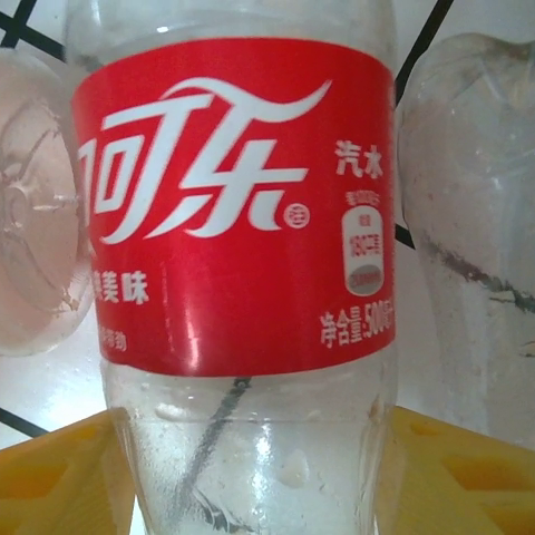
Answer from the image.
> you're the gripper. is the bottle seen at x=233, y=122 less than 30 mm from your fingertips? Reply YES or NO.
NO
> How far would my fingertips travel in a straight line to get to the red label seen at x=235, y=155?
~6.1 cm
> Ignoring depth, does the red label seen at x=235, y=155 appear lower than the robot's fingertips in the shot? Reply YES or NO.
NO
